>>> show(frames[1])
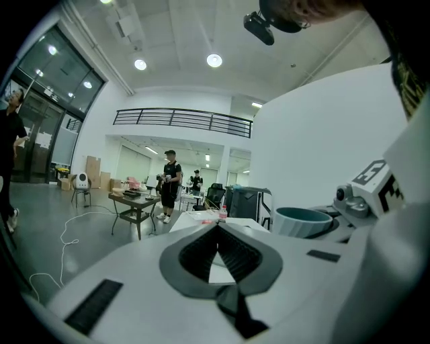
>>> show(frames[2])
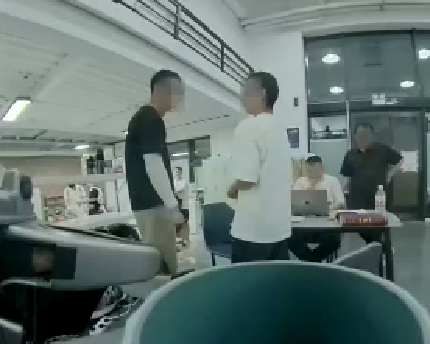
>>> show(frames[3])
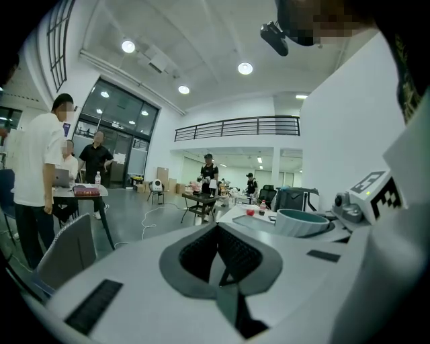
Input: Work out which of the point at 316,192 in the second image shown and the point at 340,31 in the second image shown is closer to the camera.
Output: The point at 316,192 in the second image shown.
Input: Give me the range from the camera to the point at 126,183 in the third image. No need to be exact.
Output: 3.8 meters.
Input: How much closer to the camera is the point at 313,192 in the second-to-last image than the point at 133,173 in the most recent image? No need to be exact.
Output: 2.5 meters.
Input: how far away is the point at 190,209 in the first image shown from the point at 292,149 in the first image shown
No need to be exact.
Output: 3.3 meters.
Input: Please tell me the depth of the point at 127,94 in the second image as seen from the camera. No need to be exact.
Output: 4.1 meters.
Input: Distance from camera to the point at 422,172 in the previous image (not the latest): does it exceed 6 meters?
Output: Nope.
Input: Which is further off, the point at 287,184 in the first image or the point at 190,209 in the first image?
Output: The point at 190,209 in the first image.
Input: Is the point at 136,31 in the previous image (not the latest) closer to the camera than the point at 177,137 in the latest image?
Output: Yep.
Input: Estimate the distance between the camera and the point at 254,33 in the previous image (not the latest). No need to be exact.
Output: 5.5 meters.
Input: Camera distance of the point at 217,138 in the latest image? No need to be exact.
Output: 4.1 meters.
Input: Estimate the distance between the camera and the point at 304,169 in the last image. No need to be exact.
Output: 2.4 meters.
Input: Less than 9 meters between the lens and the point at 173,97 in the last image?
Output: Yep.
